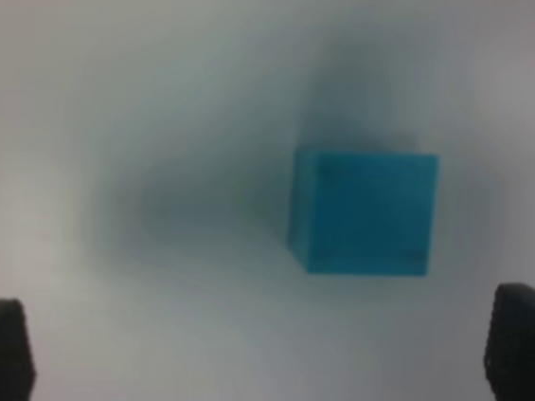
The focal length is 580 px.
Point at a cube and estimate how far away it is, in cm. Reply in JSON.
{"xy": [365, 212], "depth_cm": 18.4}
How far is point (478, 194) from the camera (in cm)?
22.6
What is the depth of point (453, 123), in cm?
22.3
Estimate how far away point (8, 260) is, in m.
0.213
